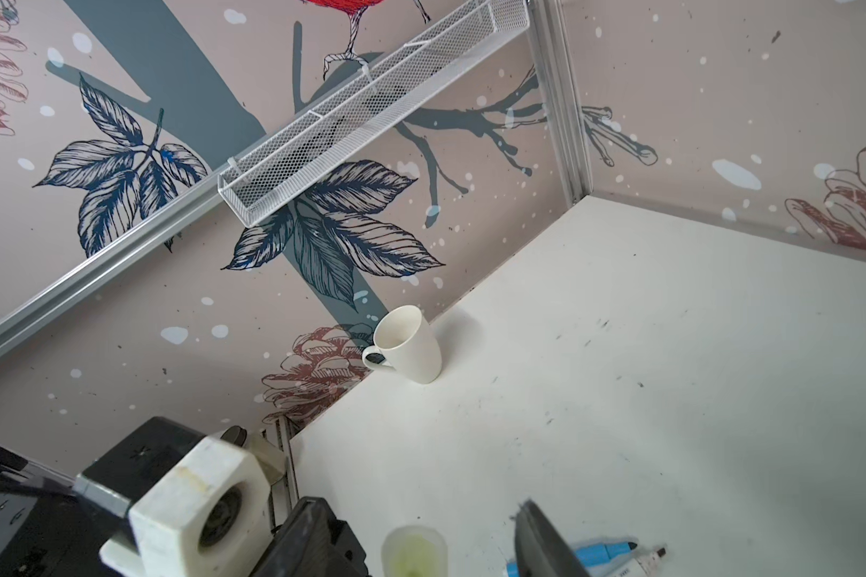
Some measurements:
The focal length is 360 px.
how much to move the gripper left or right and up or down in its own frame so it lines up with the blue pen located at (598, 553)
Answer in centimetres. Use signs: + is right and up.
(+16.0, -23.7)

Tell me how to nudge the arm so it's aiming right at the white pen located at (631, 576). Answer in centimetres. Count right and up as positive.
(+17.7, -23.2)

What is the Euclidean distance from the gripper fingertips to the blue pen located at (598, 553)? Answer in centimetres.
31.8

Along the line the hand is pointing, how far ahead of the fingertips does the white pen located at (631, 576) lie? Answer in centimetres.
11.9

